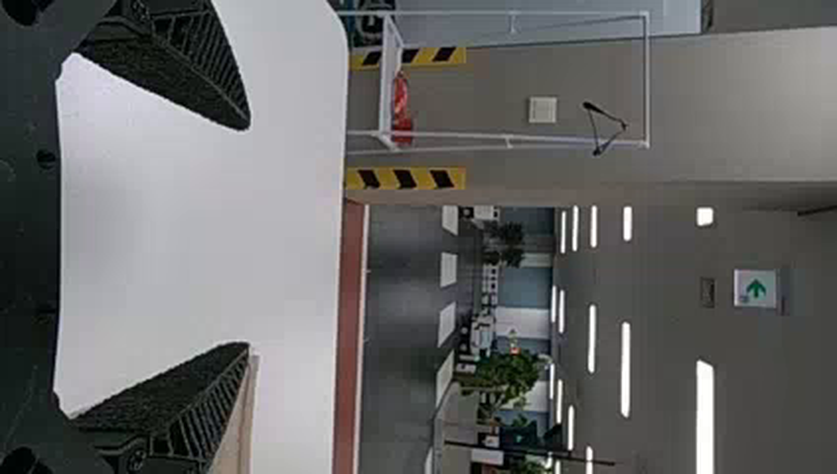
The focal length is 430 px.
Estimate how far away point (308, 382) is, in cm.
47.2
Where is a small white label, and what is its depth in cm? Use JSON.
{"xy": [757, 281], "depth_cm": 261.9}
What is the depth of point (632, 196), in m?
2.304
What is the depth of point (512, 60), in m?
2.111
